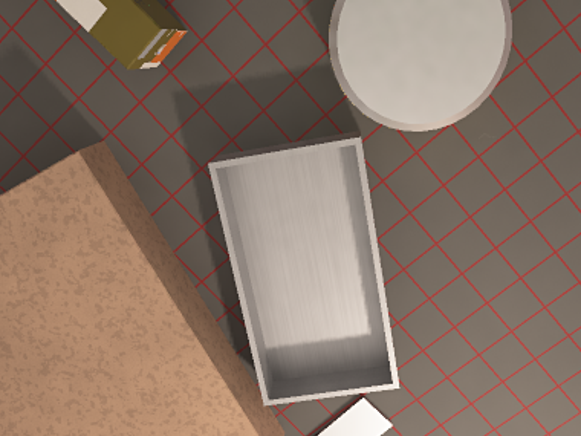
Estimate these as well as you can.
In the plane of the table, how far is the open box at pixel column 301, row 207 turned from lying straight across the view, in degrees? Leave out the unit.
79
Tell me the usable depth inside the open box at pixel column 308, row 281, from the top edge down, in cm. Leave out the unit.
2.3
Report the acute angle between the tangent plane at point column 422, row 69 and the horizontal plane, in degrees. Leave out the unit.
0
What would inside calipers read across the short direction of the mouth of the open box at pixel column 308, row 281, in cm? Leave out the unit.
7.2
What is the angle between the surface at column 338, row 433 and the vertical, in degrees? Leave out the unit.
90
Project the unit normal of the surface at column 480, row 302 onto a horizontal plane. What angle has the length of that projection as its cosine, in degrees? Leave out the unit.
90
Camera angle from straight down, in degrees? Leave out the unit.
15
